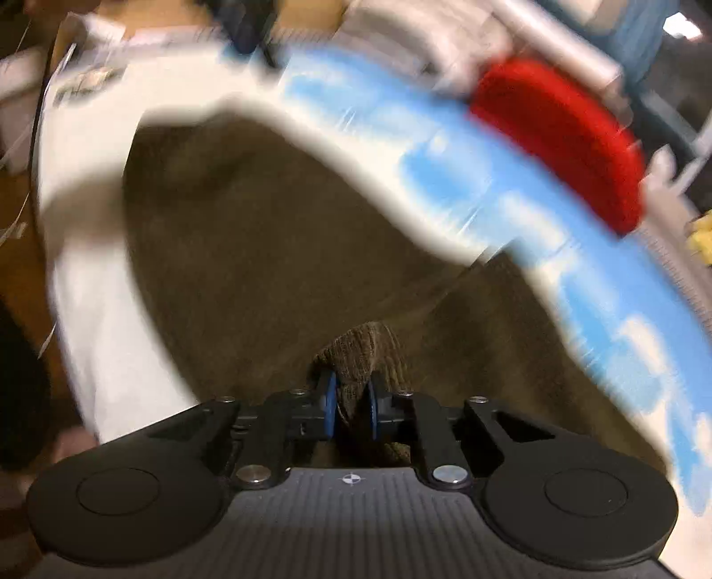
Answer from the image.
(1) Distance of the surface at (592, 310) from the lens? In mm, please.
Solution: 396 mm
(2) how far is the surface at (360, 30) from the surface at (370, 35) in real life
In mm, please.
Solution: 53 mm
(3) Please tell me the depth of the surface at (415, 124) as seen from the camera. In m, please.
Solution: 0.593 m
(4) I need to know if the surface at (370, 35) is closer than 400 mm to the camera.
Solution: no
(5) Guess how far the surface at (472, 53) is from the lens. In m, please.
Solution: 0.716 m
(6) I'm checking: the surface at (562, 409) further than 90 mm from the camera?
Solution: yes
